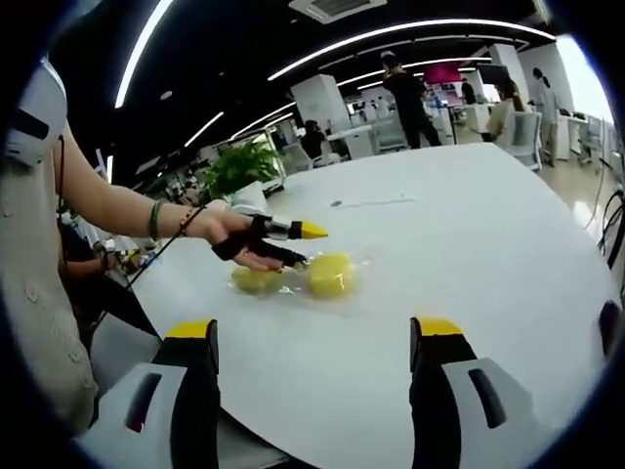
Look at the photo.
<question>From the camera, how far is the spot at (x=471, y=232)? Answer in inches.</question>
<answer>~12.2 inches</answer>
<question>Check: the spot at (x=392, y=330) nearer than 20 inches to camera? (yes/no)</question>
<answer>Yes</answer>
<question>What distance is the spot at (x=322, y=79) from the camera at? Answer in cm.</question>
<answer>~438.0 centimetres</answer>
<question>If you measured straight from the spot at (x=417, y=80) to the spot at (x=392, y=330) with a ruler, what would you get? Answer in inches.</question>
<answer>~109.5 inches</answer>
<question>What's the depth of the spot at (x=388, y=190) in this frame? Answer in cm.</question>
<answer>~60.6 centimetres</answer>
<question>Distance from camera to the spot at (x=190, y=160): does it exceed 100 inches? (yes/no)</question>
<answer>Yes</answer>
